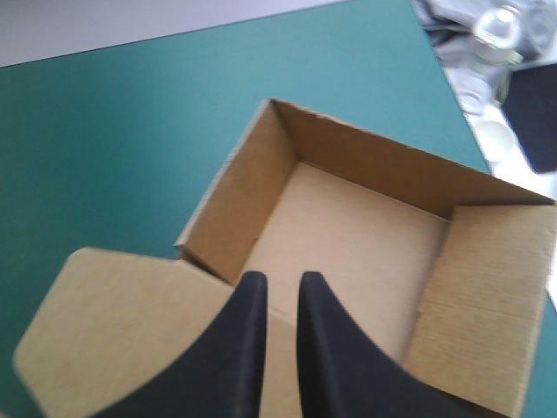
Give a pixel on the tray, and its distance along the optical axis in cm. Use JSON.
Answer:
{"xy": [348, 235], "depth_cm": 47.8}

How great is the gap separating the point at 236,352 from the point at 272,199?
1.343 feet

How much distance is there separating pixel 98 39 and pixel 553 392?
0.717m

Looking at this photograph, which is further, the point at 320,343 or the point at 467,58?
the point at 467,58

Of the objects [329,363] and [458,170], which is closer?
[329,363]

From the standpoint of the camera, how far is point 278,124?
17.35 inches

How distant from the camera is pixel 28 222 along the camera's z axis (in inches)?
20.74

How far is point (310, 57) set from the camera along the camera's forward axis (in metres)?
0.594

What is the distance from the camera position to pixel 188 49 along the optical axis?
618 mm

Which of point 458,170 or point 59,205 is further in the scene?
point 59,205

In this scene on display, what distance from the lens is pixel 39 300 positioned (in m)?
0.486

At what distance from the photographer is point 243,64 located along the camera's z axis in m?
0.598

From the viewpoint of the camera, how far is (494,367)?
31.9 cm

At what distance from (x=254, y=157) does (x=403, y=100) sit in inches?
9.57

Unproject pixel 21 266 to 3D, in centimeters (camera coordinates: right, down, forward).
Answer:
(-29.5, 6.6, 50.5)

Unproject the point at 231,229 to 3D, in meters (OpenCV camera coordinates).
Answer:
(-0.046, 0.020, 0.425)

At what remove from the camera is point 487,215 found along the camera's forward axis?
1.320 ft

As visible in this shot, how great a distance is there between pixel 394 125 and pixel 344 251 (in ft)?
0.592

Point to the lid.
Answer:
(112, 306)
